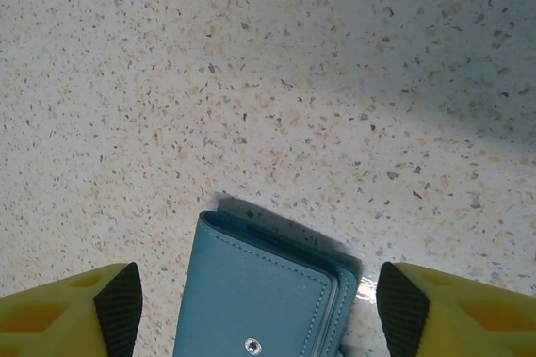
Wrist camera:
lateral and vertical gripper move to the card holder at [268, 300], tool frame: right by 0.5 centimetres; down by 6.6 centimetres
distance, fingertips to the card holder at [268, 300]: 8.4 centimetres
